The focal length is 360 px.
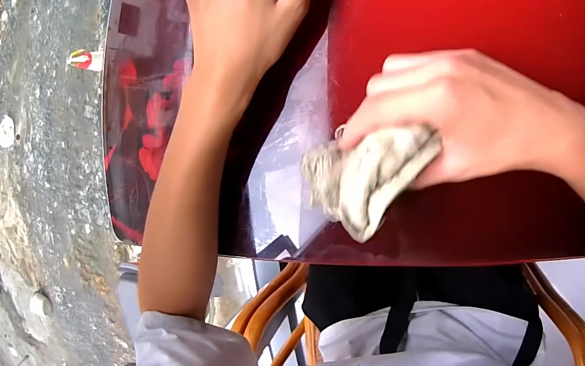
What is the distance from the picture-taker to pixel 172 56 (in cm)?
32.9

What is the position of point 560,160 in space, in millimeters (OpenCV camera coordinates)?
(164, -14, 175)

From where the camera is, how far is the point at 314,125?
28.9cm

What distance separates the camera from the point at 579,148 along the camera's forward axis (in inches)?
6.61

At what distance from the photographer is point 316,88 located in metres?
0.285

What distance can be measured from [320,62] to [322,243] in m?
0.313

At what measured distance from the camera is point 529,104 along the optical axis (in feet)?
0.571

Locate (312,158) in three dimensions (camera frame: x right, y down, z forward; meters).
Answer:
(0.014, -0.018, 0.258)

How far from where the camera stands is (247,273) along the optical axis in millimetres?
973

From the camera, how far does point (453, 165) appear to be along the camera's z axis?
0.210m

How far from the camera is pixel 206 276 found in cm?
32.8

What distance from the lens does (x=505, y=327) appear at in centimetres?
41.1

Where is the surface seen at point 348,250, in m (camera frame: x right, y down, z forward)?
(0.082, 0.103, 0.530)
